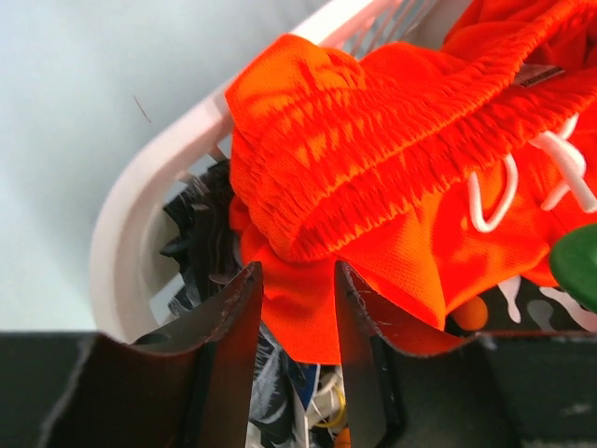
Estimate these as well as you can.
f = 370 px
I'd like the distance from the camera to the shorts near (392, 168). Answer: Roughly 0.159 meters.
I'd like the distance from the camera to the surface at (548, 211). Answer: Roughly 0.228 meters.
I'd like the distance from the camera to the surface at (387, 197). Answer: Roughly 0.161 meters.
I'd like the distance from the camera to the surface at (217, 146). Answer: Roughly 0.192 meters.
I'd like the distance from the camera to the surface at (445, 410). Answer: Roughly 0.045 meters.
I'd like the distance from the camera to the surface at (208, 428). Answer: Roughly 0.072 meters.
